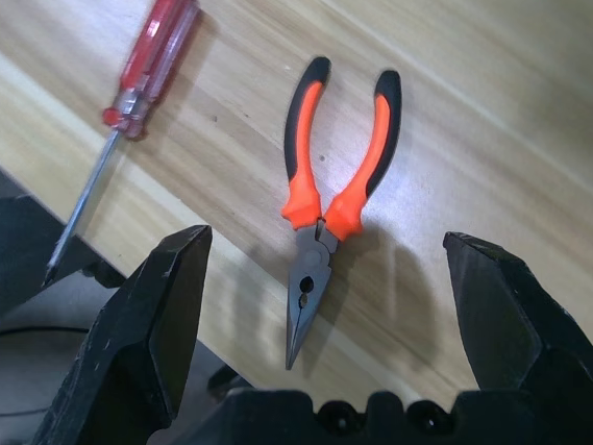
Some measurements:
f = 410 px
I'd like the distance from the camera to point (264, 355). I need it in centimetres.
22.1
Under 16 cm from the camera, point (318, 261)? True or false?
false
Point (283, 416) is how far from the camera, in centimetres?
5.8
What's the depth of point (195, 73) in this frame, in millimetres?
235
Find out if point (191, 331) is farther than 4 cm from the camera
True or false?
true
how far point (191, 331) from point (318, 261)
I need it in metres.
0.119
